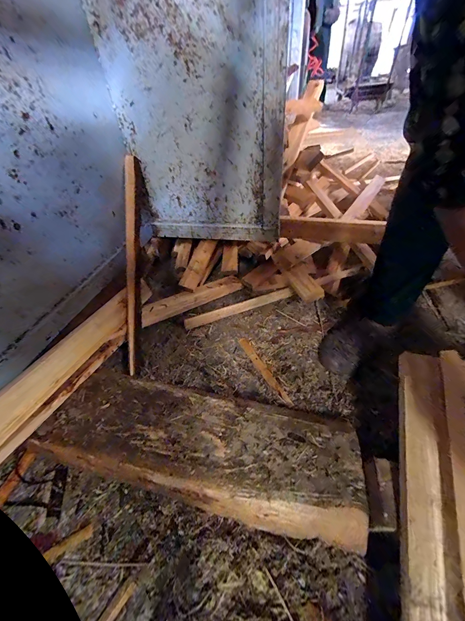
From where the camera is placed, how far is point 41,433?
14.80 inches

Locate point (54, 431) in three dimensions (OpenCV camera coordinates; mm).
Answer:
(-266, 181, 379)

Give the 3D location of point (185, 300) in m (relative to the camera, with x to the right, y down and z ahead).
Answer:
(-0.113, -0.024, 0.608)

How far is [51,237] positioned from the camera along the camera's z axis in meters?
0.400

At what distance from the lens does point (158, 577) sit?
308 millimetres

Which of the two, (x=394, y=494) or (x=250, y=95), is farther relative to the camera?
(x=250, y=95)

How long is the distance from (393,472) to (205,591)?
265 mm

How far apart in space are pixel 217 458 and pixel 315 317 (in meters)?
0.388

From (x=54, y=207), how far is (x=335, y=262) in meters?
0.642

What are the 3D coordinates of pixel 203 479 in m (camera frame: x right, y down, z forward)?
(-0.038, 0.225, 0.338)

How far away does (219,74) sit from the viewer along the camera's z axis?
44.5 centimetres

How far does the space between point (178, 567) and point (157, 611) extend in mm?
40

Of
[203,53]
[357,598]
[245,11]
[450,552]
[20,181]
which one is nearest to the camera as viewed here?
[450,552]

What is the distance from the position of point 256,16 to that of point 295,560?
76.3cm

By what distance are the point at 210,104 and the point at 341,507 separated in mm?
682

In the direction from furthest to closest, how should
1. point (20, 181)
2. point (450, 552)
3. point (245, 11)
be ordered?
point (245, 11)
point (20, 181)
point (450, 552)

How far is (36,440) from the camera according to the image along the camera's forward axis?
37.4 centimetres

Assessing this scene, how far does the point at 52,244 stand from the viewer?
15.96 inches

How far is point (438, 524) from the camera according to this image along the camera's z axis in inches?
10.61

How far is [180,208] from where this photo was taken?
63.2cm

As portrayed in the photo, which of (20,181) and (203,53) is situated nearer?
(20,181)

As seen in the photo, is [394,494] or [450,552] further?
[394,494]

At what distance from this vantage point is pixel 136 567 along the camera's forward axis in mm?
312
